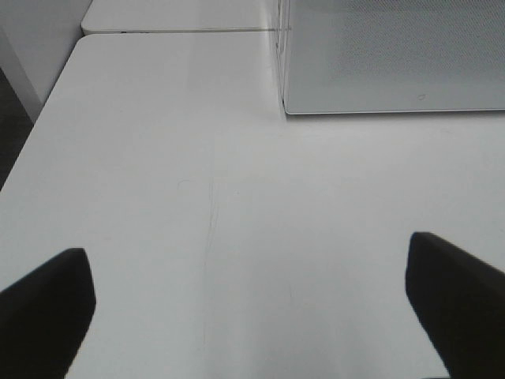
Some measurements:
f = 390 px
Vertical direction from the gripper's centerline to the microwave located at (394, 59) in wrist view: up
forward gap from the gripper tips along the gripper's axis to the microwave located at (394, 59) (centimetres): 37.9
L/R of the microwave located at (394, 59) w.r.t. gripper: right
